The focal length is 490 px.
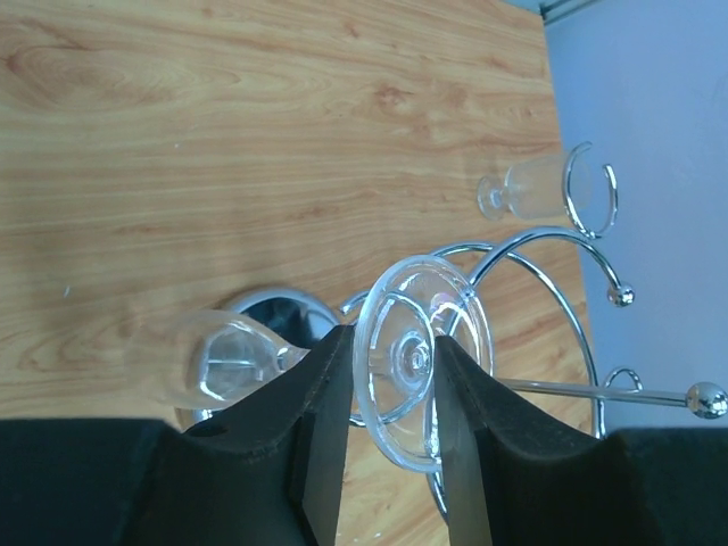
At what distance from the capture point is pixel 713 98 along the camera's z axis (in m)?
0.633

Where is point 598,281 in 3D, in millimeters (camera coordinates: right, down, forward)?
(385, 14, 780)

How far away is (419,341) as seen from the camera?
15.5cm

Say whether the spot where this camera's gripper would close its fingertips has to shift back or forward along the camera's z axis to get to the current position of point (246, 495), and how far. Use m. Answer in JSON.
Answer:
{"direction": "back", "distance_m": 0.097}

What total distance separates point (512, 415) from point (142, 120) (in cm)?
34.7

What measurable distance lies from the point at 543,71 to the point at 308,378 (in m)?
0.751

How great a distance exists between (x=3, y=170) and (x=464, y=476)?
1.082 feet

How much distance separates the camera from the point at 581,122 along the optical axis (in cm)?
77.4

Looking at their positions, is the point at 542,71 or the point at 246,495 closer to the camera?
the point at 246,495

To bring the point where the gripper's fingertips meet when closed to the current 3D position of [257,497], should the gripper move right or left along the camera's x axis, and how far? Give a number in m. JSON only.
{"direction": "left", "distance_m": 0.020}

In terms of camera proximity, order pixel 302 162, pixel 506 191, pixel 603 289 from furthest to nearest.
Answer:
1. pixel 603 289
2. pixel 506 191
3. pixel 302 162

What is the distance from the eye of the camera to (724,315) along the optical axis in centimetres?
66.6

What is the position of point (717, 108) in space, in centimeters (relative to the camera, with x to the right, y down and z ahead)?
(47.9, -22.3, 63.2)

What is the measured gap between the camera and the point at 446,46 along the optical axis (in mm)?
573

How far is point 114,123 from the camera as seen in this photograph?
0.338 m

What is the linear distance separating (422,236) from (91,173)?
308mm

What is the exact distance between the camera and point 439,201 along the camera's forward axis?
0.544 meters

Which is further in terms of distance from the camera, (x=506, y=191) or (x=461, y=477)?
(x=506, y=191)

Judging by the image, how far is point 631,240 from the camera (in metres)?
0.746

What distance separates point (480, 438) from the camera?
0.223 feet

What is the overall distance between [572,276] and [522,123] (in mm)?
241

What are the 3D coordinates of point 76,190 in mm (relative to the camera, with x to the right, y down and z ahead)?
(-181, -52, 320)

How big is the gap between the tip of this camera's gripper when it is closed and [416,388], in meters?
0.018

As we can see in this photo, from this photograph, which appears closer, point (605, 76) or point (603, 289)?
point (605, 76)

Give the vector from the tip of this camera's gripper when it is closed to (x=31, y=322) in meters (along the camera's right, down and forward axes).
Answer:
(-0.205, 0.009, 0.151)

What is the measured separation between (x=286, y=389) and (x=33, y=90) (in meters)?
0.314

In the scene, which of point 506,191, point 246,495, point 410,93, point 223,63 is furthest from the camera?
point 506,191
